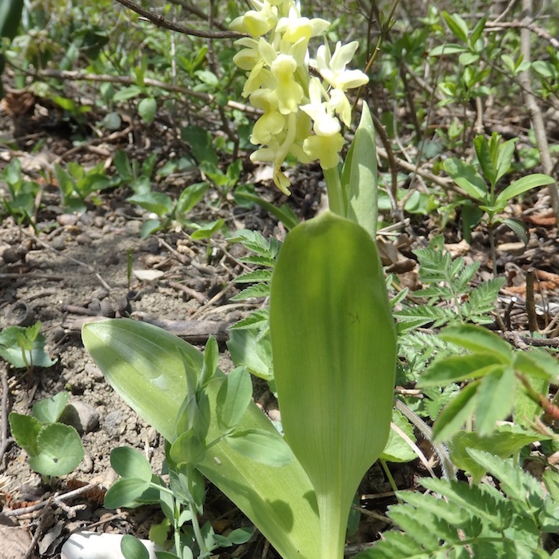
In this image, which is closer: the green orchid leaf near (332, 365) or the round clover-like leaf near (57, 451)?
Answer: Looks like the green orchid leaf.
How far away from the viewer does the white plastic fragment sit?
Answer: Looks like 25.7 centimeters.
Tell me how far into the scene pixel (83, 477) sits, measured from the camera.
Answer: The depth is 28.4 centimeters.
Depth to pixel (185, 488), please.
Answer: 23.7 centimeters or so.
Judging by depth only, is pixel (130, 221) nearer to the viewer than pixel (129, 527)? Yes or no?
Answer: No.
